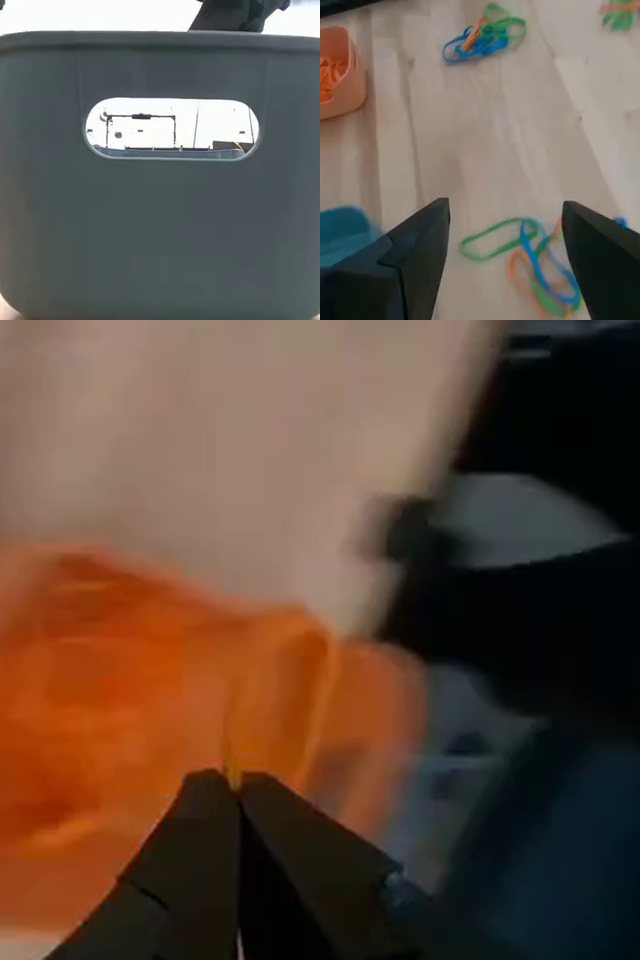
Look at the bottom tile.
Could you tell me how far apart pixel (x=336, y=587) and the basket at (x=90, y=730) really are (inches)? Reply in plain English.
The distance is about 4.6 in.
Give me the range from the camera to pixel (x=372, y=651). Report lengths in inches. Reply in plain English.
It's 10.8 in away.
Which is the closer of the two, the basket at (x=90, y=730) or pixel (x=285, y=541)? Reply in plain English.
The basket at (x=90, y=730).
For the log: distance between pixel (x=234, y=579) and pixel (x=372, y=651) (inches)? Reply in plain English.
Estimated: 2.2 in.
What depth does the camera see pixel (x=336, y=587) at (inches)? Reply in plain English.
Estimated at 12.8 in.
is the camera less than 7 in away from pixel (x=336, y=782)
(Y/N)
N
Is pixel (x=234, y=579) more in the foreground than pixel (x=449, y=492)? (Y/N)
Y
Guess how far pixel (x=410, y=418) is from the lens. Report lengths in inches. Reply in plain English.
It's about 12.8 in away.
